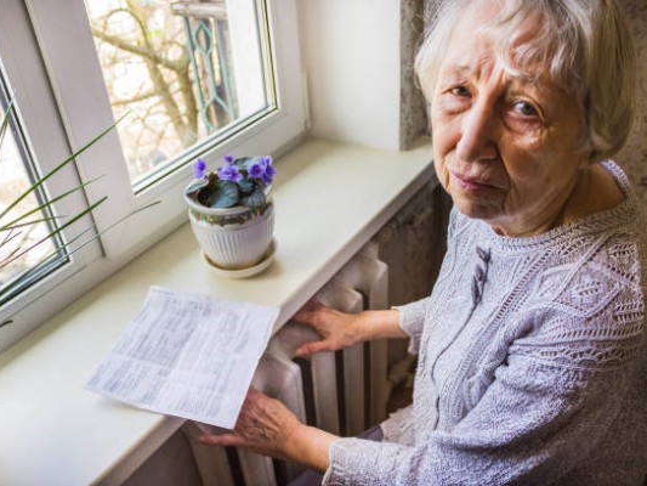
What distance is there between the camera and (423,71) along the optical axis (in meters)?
0.92

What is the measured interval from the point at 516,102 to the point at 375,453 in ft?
1.85

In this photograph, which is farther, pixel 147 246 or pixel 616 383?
pixel 147 246

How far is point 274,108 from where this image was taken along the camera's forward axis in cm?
137

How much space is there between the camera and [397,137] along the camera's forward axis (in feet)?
4.62

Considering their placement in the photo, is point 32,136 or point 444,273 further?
point 444,273

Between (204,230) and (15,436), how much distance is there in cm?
40

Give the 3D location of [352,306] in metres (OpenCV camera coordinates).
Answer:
(0.06, 0.13, 1.18)

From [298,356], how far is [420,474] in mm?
354

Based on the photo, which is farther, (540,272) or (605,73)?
(540,272)

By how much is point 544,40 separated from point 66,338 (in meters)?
0.82

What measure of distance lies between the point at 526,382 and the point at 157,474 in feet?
2.18

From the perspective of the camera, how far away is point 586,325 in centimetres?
74

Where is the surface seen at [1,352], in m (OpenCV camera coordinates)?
(-0.51, 0.17, 0.93)

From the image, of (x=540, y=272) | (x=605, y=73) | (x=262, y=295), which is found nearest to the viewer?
(x=605, y=73)

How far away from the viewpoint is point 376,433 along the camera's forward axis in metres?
1.19

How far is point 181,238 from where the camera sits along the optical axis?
3.84 feet

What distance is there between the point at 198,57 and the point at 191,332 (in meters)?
0.60

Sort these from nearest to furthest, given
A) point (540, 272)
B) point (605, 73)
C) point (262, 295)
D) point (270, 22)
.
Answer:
point (605, 73) → point (540, 272) → point (262, 295) → point (270, 22)

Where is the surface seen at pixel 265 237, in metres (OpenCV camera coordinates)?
(-0.10, -0.01, 1.01)

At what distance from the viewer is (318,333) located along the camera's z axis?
45.5 inches

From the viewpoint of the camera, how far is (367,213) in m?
1.20

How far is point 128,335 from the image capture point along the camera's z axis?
36.8 inches
